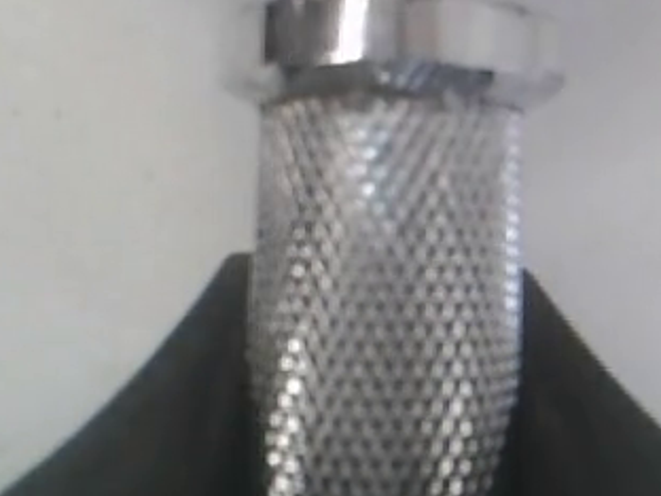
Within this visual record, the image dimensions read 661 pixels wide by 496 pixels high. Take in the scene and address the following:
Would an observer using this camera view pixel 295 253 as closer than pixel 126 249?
Yes

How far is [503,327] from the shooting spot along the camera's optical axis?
86mm

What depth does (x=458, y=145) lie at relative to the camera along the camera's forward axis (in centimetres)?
8.1

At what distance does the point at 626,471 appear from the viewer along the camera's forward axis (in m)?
0.081

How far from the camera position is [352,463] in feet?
0.264

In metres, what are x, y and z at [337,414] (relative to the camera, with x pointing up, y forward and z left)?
(-0.012, 0.081, -0.001)

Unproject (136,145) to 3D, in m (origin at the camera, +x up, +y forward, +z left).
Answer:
(0.016, 0.164, 0.030)

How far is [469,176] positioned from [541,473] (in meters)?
0.024

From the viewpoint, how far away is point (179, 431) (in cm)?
8.4

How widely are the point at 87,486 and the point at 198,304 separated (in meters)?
0.031

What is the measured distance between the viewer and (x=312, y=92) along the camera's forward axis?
0.081m

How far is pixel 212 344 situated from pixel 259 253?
0.013m

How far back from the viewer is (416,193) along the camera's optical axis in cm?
8.0

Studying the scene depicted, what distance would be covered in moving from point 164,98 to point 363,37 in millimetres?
93

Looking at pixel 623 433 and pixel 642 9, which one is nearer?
pixel 623 433

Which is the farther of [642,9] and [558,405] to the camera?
[642,9]

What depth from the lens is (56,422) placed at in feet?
0.517

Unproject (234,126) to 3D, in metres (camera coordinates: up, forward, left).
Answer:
(0.019, 0.165, 0.015)

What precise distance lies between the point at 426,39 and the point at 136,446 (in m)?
0.037

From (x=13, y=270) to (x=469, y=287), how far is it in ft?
0.320

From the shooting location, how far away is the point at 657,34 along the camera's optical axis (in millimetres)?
170
